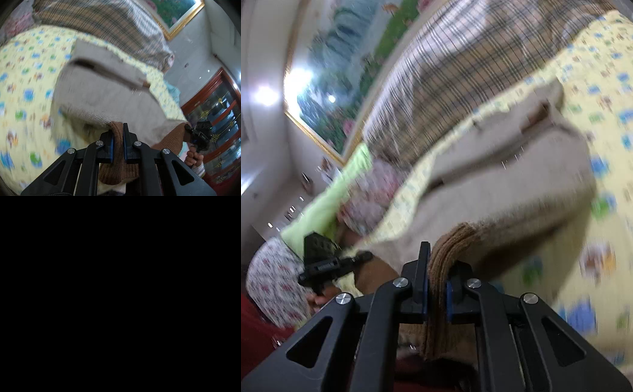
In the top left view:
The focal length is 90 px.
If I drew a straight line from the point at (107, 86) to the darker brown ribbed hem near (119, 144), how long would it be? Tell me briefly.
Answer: About 22.7 cm apart.
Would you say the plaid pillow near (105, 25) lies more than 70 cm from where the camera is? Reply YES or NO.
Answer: NO
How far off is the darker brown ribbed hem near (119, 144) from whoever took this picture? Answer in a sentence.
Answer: The depth is 9.0 cm.
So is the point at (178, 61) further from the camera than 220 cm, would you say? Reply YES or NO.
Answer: NO
